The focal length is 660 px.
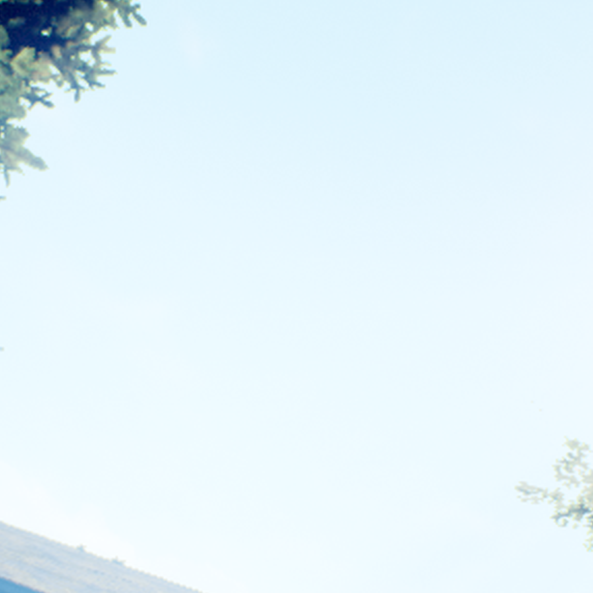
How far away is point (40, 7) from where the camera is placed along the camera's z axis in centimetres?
1140

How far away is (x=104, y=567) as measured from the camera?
11.1m

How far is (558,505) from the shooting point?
82.9 ft

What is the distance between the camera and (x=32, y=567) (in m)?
7.90
